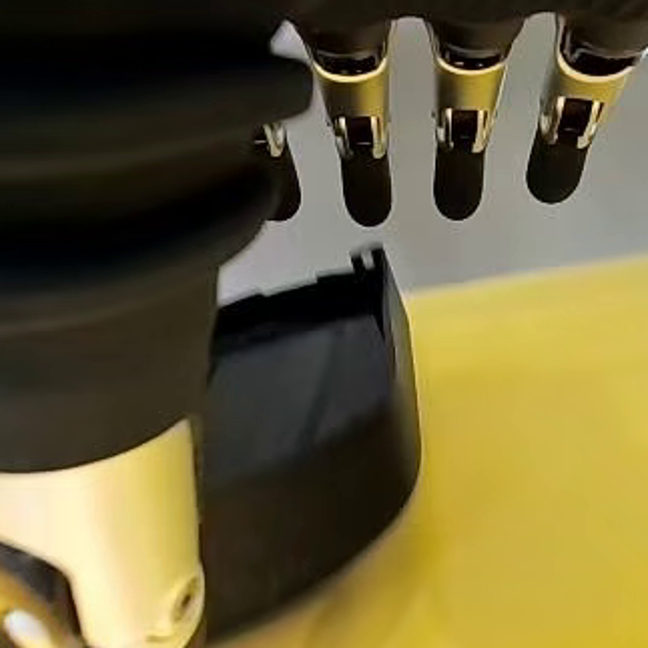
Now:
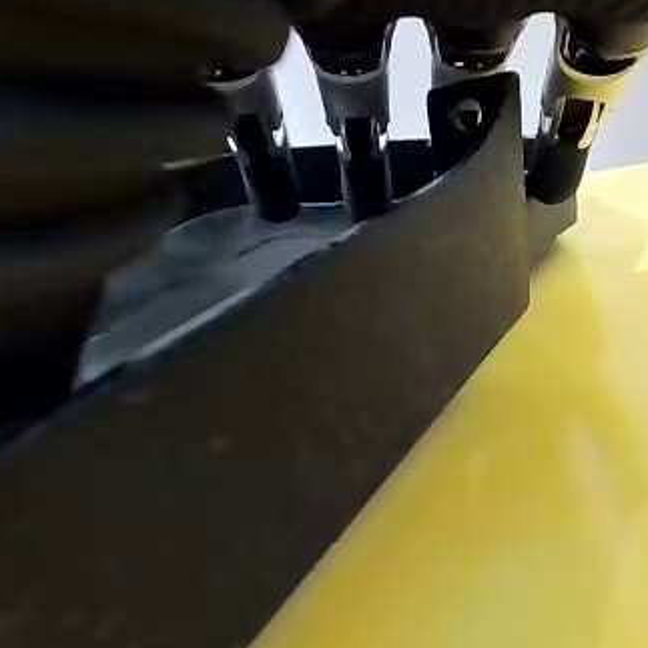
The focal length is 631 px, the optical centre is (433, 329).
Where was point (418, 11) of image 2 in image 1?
on the gripper
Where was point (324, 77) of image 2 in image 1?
on the gripper
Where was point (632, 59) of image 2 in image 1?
on the gripper
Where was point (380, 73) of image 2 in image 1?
on the gripper
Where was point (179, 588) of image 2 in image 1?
on the gripper
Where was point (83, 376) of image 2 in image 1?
on the gripper
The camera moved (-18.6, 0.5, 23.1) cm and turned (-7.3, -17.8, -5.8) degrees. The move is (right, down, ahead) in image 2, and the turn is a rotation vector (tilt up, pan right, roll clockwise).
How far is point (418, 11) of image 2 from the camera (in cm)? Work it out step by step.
In image 1: it moves with the camera, so can't triangulate
Depth: about 8.5 cm
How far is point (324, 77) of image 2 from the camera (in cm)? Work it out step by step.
In image 1: it moves with the camera, so can't triangulate
Depth: about 13.2 cm
